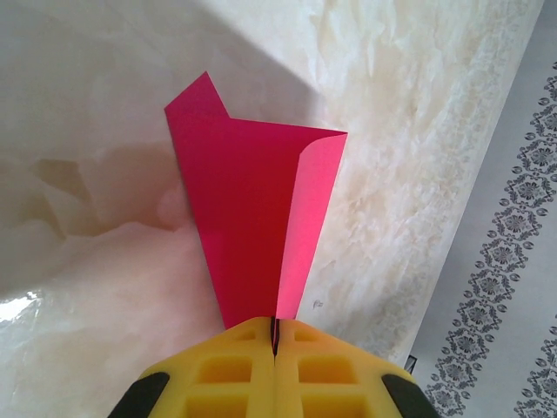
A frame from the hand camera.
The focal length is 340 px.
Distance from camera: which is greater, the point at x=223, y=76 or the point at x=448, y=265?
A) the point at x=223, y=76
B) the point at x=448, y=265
B
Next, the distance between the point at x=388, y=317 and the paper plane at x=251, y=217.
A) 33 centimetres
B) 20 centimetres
A
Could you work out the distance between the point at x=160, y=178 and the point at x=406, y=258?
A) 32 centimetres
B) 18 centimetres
A
